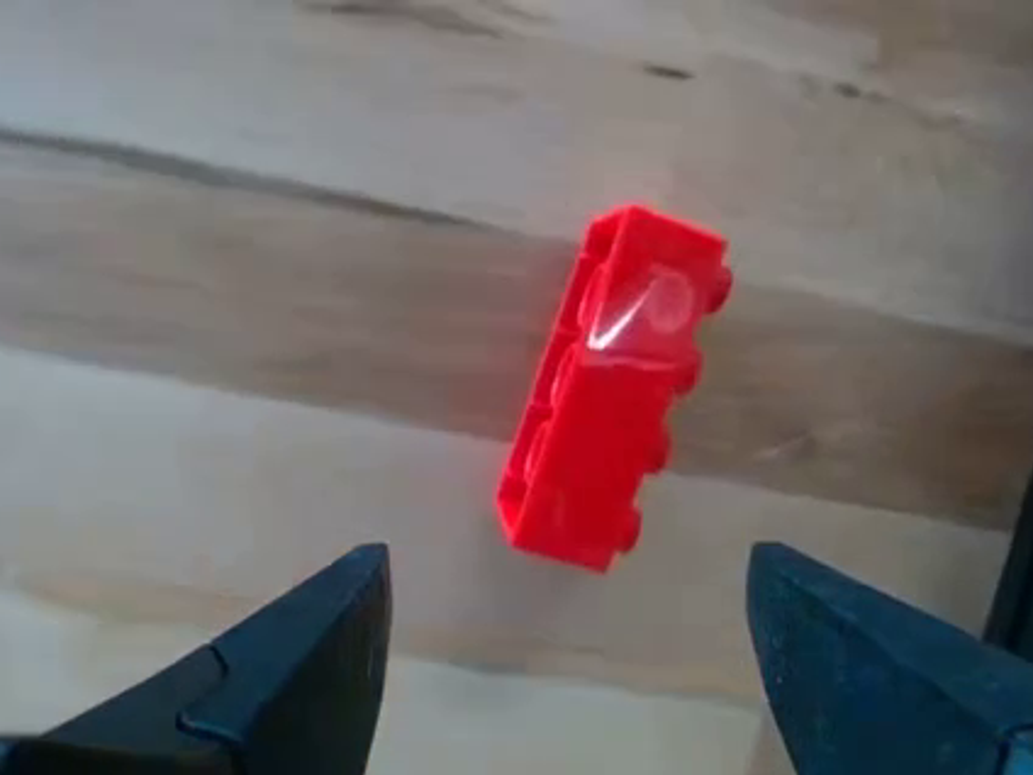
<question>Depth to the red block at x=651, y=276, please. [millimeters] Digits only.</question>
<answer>145</answer>
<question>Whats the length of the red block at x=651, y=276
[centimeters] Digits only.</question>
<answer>6.7</answer>
